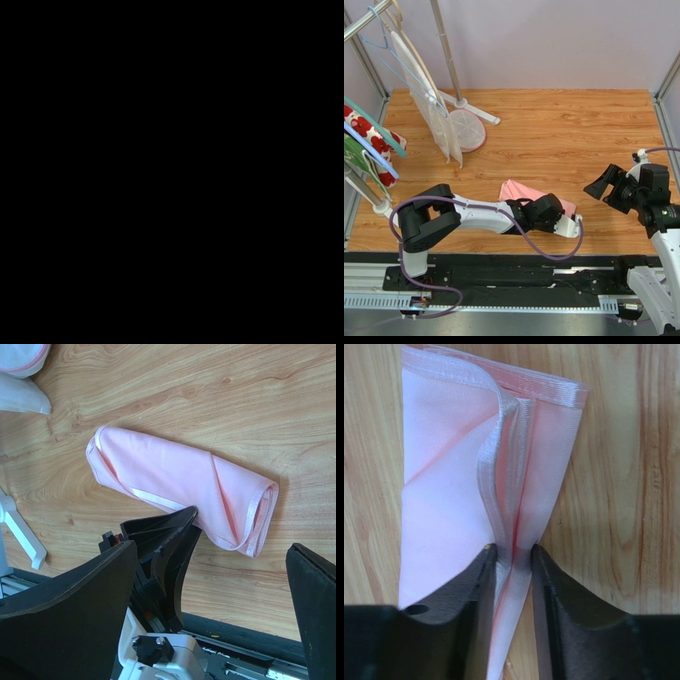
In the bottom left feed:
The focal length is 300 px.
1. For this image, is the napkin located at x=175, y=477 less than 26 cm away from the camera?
No.
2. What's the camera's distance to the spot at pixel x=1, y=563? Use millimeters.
869
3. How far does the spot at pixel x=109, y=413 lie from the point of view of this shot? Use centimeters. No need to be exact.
43
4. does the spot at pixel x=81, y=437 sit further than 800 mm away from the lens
No.
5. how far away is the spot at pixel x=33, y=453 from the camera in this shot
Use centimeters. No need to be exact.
61
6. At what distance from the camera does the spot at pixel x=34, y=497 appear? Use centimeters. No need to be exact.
64
